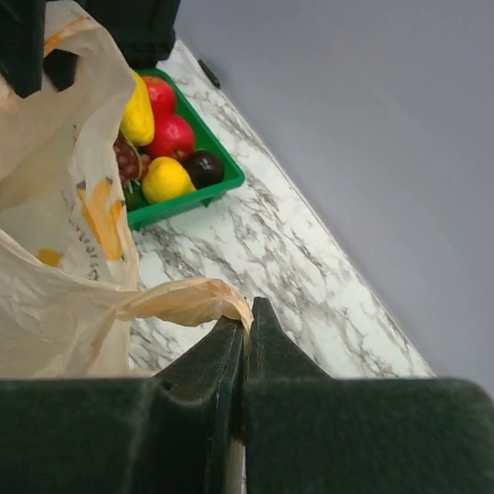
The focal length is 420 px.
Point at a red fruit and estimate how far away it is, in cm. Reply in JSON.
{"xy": [175, 139], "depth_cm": 60.8}
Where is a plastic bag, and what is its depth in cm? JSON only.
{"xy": [34, 295], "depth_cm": 20.1}
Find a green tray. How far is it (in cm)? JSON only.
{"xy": [152, 213], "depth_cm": 52.7}
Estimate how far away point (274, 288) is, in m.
0.644
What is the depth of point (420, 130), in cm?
61.5
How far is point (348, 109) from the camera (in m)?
0.684
